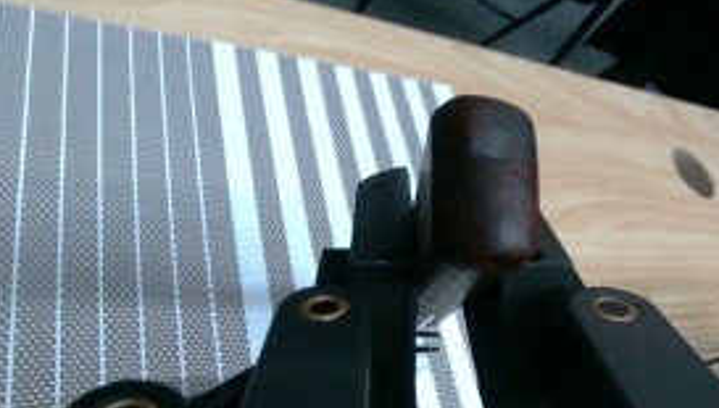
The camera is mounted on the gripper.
* **est. distance the surface at (x=327, y=130) to the dark wooden handle located at (x=480, y=185):** 22.5 centimetres
* **the surface at (x=341, y=204) farther than the dark wooden handle located at (x=480, y=185) by:** 20.0 centimetres
* **depth at the surface at (x=667, y=90):** 150.5 centimetres
* **est. distance the surface at (x=667, y=90) to the surface at (x=201, y=198):** 158.3 centimetres
* **depth at the surface at (x=254, y=146):** 26.3 centimetres
